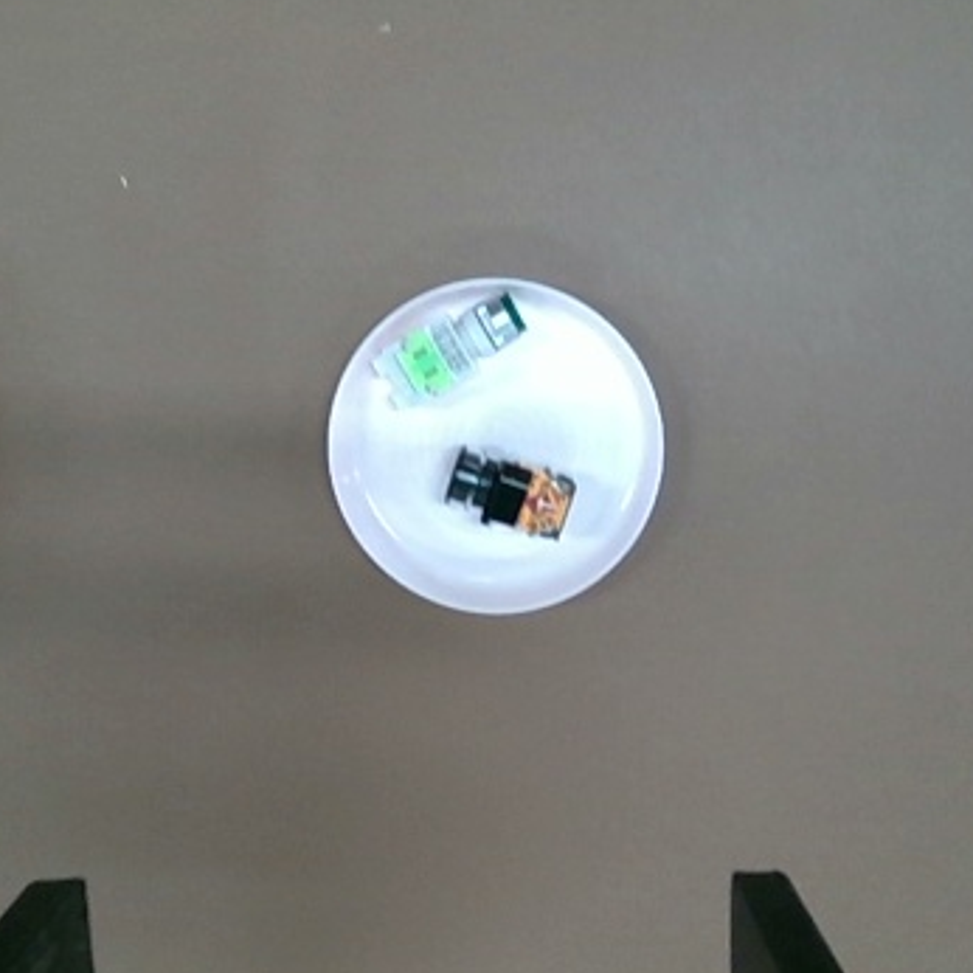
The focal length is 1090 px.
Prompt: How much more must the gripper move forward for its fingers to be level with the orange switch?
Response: 17.0 inches

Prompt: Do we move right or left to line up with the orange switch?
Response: right

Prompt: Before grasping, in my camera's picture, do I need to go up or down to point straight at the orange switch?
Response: up

